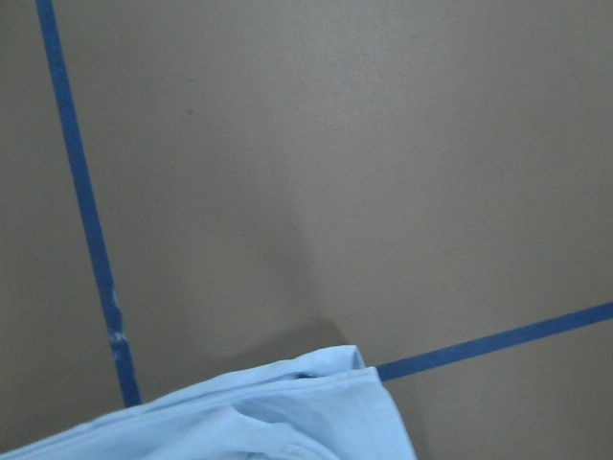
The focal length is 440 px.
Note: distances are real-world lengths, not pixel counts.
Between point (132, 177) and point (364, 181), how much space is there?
142 mm

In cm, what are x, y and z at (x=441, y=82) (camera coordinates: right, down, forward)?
(8.6, -9.4, 28.4)

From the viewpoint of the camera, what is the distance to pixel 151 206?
269 mm

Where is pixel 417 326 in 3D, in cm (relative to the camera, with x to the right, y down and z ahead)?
(6.5, 5.8, 26.3)

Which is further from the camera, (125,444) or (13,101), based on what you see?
(13,101)

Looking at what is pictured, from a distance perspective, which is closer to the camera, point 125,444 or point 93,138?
point 125,444

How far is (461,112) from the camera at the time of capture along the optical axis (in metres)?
0.283

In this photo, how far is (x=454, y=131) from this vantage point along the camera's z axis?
281mm

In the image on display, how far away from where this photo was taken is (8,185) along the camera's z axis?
0.267m

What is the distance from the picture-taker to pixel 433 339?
0.262 m

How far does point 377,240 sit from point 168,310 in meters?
0.132

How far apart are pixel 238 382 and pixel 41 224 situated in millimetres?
151

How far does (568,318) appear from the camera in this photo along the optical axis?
272 mm

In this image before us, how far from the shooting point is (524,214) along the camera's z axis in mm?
278

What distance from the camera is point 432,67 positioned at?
0.285 meters

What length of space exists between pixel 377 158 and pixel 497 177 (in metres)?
0.077

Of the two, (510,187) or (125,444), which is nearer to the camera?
(125,444)

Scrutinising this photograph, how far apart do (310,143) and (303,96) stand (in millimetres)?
31

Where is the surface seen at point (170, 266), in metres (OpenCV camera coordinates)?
(-0.082, 0.023, 0.265)

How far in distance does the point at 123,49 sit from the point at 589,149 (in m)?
0.304

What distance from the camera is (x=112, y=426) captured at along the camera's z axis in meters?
0.251
